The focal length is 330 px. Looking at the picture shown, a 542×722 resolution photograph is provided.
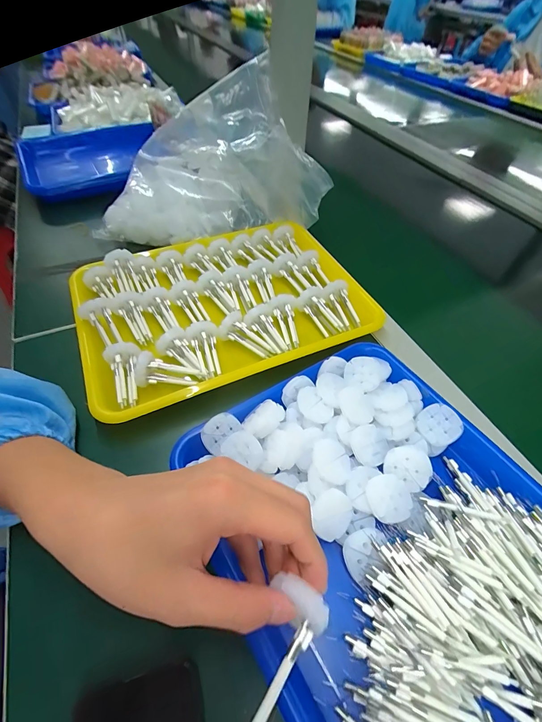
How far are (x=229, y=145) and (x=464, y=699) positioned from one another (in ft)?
1.865

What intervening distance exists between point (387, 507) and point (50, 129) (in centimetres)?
116.4

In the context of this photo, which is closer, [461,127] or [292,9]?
[292,9]

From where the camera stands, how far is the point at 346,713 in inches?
8.02

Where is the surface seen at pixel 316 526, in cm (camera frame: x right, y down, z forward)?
(3.3, 12.1, 24.4)

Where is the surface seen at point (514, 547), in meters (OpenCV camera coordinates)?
(0.169, 0.130, 0.231)

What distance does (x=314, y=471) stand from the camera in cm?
26.5

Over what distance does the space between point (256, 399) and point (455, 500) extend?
0.593ft

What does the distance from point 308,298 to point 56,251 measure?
537 mm

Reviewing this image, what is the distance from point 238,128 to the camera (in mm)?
444

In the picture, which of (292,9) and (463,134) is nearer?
(292,9)

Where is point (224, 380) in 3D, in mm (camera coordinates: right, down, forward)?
(-47, 20, 337)

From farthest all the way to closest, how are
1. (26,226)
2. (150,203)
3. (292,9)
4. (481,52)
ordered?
1. (481,52)
2. (26,226)
3. (150,203)
4. (292,9)

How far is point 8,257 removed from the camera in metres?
1.084

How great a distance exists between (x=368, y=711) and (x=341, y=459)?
5.90 inches

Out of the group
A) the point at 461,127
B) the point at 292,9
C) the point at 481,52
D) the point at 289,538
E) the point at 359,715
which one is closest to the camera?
the point at 289,538

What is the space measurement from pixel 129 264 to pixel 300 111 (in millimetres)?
304

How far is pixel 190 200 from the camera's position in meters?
0.490

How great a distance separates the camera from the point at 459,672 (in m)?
0.201

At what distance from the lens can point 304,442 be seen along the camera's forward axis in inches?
10.86

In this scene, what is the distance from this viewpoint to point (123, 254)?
1.423ft

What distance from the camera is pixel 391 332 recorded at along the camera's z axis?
381 mm

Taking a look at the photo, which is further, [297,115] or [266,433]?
[297,115]
